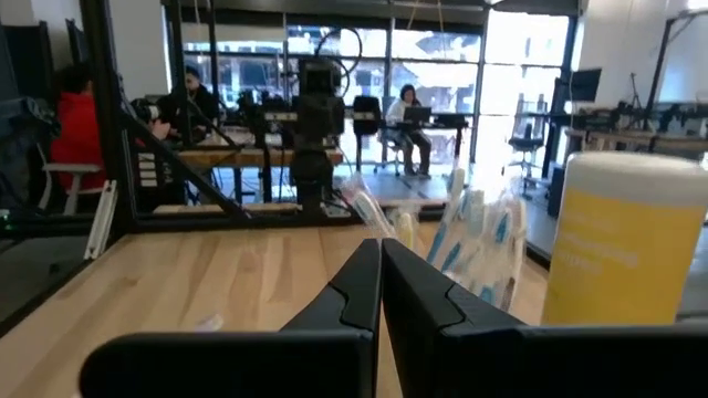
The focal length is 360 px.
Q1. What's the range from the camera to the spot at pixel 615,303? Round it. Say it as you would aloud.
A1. Thirty-one centimetres.

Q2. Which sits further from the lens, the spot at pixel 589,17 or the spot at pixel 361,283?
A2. The spot at pixel 589,17.

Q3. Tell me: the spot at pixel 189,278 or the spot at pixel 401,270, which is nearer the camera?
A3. The spot at pixel 401,270.

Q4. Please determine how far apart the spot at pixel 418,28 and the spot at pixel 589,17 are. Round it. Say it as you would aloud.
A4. One hundred eighty-two centimetres.

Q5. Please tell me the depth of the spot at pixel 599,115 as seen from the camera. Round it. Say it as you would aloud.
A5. Three hundred fifty-two centimetres.

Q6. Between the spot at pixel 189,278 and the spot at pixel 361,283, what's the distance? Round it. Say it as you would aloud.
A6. Fifty-two centimetres.

